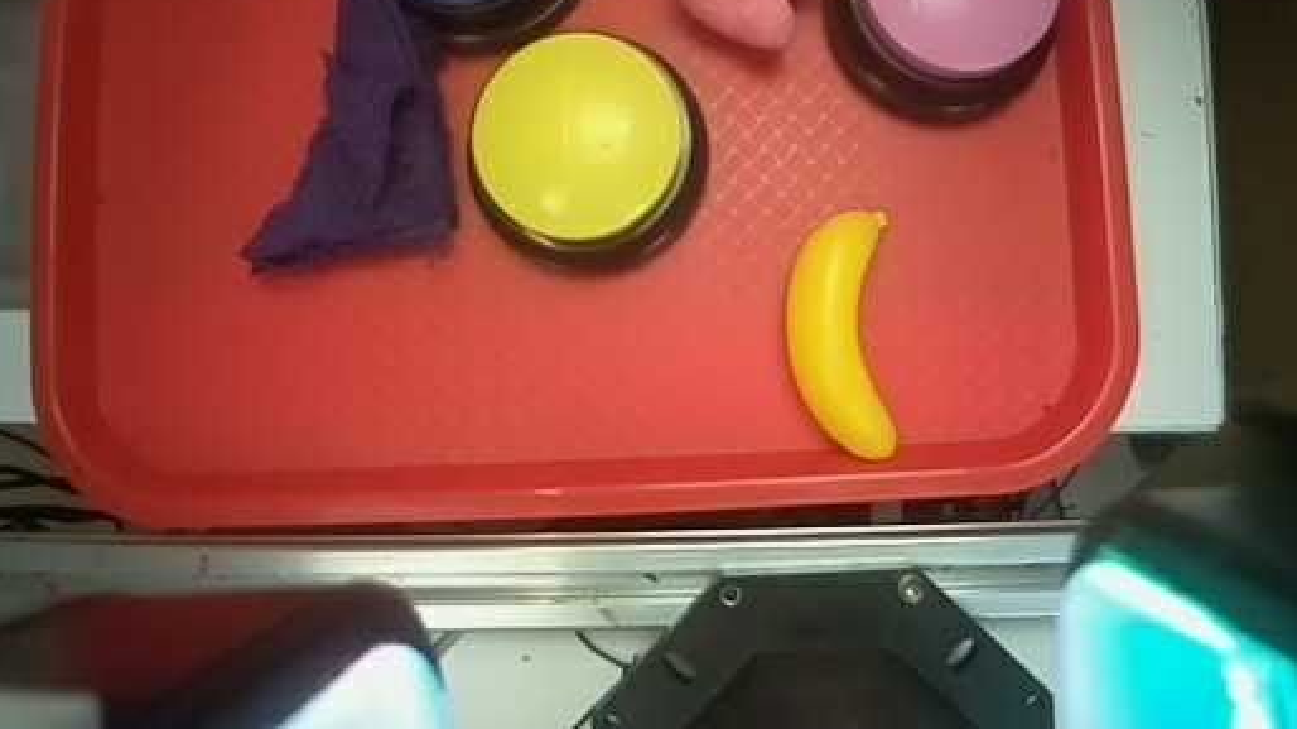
### Find the distance between the tray seen at (x=145, y=425) and the camera.
30.0 cm.

### How wide should I open the fingers to get around the yellow button seen at (x=584, y=142)?
8.0 cm.

### What's the depth of the banana seen at (x=836, y=331) in this frame?
28.8 cm.

